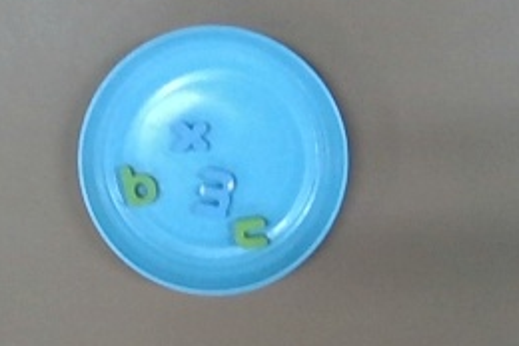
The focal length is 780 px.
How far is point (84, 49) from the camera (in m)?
0.590
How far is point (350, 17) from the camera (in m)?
0.585
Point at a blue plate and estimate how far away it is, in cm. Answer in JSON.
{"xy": [212, 147], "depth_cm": 59.2}
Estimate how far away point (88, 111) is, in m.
0.567
